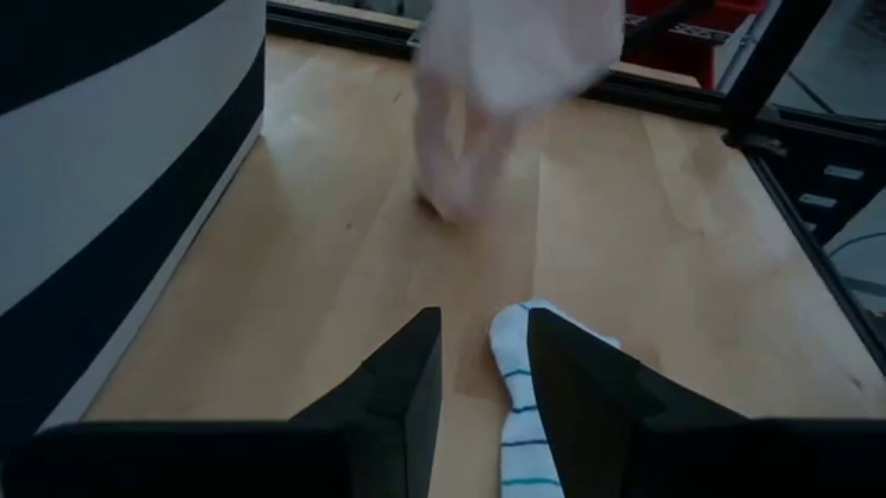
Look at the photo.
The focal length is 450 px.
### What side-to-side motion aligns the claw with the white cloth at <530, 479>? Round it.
right by 3 cm

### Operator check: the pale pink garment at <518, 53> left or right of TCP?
right

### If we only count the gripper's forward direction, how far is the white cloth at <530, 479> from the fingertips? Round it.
7 cm

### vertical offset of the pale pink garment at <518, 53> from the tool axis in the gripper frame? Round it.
up by 7 cm

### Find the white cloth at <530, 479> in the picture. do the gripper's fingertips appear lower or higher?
higher

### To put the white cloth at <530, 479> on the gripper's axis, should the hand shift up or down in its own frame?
down

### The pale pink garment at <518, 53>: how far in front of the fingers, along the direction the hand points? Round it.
16 cm

